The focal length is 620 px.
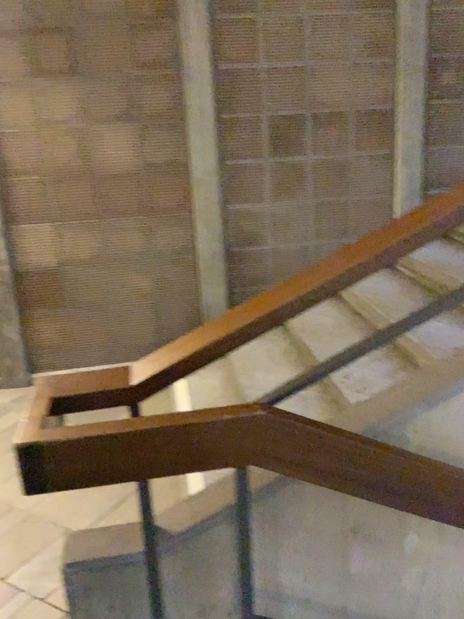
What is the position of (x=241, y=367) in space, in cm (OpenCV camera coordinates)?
(5, 27, 296)

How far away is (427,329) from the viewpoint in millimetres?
2534

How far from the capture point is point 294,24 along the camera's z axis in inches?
132

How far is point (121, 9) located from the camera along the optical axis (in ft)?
10.6

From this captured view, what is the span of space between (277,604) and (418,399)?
62cm

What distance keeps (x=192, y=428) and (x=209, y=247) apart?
98.8 inches

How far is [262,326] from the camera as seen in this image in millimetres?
1411

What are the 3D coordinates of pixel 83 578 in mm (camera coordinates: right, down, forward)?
(-351, 636, 1500)

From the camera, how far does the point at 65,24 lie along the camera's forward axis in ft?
10.5

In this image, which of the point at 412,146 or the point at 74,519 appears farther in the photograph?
the point at 412,146

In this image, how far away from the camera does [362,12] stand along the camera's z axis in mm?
3394

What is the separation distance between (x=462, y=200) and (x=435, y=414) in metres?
0.51

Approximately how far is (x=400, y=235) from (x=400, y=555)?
0.82 meters

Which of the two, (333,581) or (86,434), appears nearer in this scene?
(86,434)

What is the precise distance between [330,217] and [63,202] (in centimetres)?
154

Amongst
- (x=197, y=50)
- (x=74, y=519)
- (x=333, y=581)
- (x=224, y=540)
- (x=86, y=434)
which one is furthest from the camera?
(x=197, y=50)

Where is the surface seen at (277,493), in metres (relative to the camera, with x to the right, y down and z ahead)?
(0.11, 0.44, 1.51)

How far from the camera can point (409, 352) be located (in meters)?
2.45

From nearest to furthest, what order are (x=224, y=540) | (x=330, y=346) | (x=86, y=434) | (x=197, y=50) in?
(x=86, y=434), (x=224, y=540), (x=330, y=346), (x=197, y=50)

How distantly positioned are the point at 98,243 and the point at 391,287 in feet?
5.42

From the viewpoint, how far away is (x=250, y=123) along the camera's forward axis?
137 inches

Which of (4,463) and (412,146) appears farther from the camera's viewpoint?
(412,146)

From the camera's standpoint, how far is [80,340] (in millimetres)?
3712
